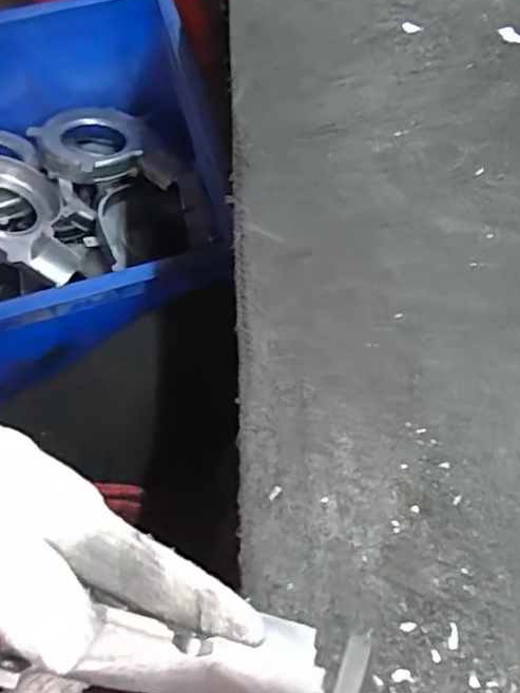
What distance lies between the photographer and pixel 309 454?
347 mm

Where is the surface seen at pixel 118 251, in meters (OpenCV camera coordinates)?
(-0.181, -0.124, 0.799)

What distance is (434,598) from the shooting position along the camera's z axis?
32.2 centimetres

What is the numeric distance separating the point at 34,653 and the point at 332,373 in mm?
192

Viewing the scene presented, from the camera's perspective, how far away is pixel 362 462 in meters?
0.345

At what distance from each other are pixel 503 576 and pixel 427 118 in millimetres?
294

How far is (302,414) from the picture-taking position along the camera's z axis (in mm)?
354

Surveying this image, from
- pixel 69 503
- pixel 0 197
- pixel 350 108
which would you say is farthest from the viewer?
pixel 0 197

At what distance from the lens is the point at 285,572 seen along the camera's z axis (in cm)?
33.0

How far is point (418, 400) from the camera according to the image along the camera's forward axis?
0.354m

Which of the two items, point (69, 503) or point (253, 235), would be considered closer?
point (69, 503)

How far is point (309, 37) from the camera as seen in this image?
0.451 meters

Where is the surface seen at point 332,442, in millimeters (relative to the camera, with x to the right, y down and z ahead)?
(40, 51, 349)

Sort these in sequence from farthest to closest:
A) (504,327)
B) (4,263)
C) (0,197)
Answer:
1. (0,197)
2. (4,263)
3. (504,327)

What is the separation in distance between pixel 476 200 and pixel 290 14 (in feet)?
0.702

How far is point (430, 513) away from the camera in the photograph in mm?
335

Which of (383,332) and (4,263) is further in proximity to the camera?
(4,263)

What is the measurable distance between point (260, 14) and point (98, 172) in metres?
0.382

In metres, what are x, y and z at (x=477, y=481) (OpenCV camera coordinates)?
(0.117, 0.071, 0.340)

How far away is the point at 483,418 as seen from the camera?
35.0 centimetres

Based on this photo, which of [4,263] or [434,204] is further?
[4,263]

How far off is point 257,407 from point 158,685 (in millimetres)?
136

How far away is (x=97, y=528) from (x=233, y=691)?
84mm
